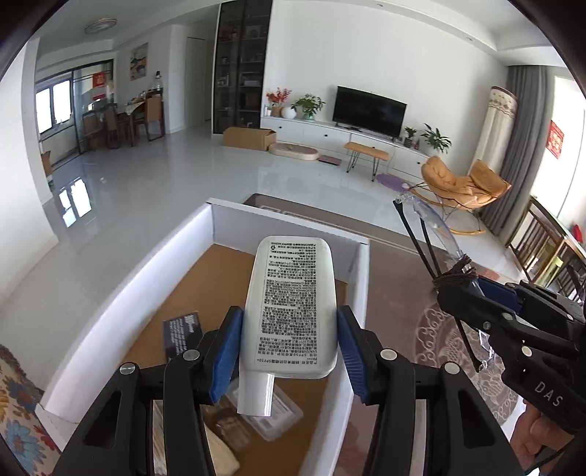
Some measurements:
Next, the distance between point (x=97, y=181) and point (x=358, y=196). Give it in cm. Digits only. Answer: 303.7
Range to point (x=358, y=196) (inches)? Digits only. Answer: 76.0
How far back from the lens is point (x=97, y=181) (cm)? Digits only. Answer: 198.8
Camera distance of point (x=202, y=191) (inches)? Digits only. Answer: 72.1
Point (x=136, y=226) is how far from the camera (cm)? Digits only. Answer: 143.5
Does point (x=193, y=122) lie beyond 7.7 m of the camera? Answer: no
